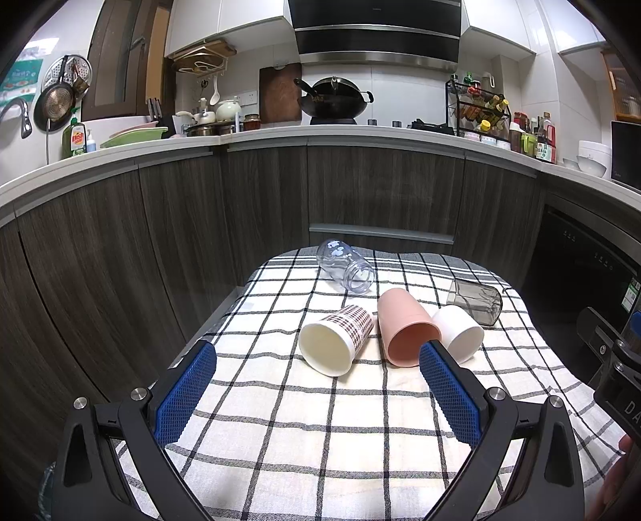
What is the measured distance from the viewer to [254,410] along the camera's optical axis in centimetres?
23.2

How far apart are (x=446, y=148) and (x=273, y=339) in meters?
0.827

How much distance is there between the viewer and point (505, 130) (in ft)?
2.699

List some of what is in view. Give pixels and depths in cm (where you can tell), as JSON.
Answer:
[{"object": "pink cup", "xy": [403, 331]}, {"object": "patterned paper cup", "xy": [335, 341], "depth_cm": 26.0}, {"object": "clear bottle-like cup", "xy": [347, 267]}, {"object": "checked cloth", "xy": [321, 421], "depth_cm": 22.2}, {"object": "white cup", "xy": [461, 333], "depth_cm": 25.3}, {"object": "smoky grey square cup", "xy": [477, 301], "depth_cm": 33.4}]

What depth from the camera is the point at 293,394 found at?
0.831ft

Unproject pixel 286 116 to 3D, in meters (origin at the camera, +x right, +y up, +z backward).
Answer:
(-0.181, 0.903, -1.216)

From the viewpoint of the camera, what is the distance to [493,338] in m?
0.312

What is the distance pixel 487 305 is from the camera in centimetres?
32.8

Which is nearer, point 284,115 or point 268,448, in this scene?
point 268,448

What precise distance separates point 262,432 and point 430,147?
0.907 m

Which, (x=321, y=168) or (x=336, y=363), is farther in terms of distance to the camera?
(x=321, y=168)

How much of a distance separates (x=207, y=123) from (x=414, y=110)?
1.194 meters

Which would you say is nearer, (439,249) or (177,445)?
(177,445)

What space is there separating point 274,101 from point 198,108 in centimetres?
47.4

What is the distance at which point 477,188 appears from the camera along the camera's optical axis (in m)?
0.736

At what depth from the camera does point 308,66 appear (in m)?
1.060

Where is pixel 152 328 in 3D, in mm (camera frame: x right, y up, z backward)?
(-518, -176, -632)

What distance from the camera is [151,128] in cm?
72.9
